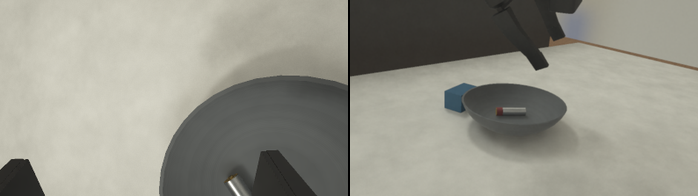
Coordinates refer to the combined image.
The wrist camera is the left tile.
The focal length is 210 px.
How far does the hand have to reach forward to get level with the bowl at pixel (329, 153)?

0.057m

Would lining up on the bowl at pixel (329, 153) mean heading right? Write 1 for yes and 0 for no.

1

